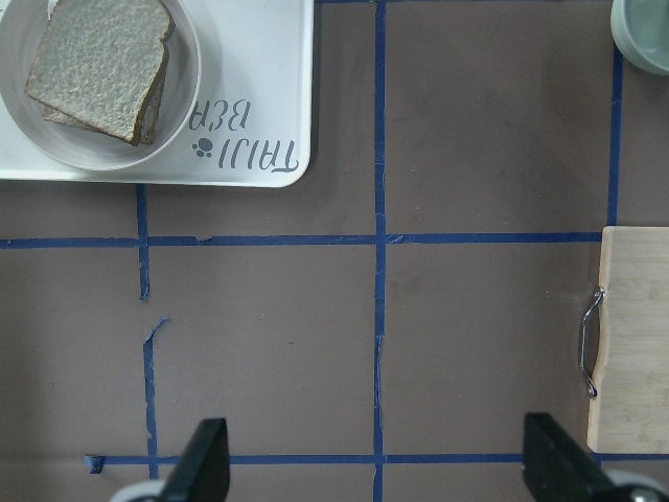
Q: What distance separates the point at (131, 118) from the camera?
A: It's roughly 17.6 in from the lens.
Q: In this picture, how far from the camera is the point at (649, 182)?
A: 19.2 in or so.
Q: Can you tell me whether the point at (166, 39) or the point at (486, 439) is closer to the camera?
A: The point at (166, 39) is closest.
Q: What's the distance to the point at (37, 403) from the camera position?
A: Roughly 20.3 in.
